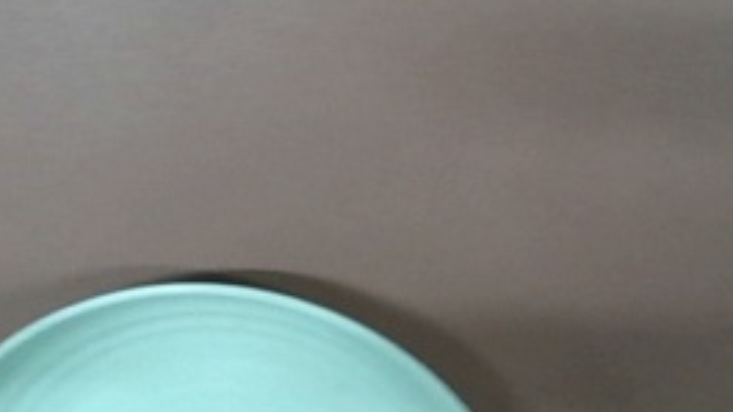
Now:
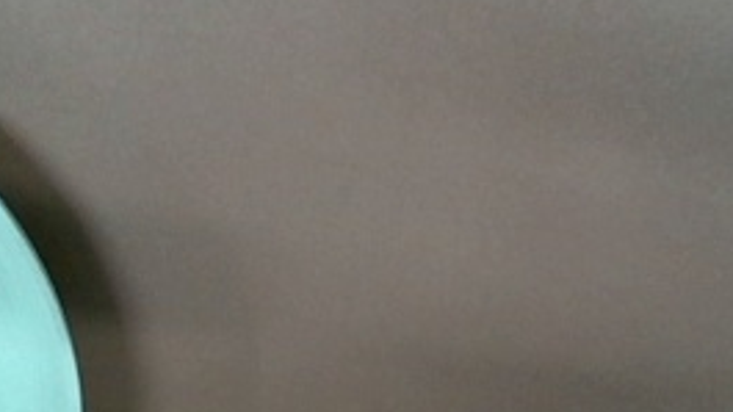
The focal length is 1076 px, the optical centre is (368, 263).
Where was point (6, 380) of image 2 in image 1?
out of view
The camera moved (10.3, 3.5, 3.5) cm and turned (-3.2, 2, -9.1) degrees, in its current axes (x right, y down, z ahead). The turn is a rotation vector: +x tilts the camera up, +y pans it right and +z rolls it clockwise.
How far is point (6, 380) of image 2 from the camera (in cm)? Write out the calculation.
Same point in image 1: out of view, so can't triangulate
Depth by eye ≈ 31.1 cm
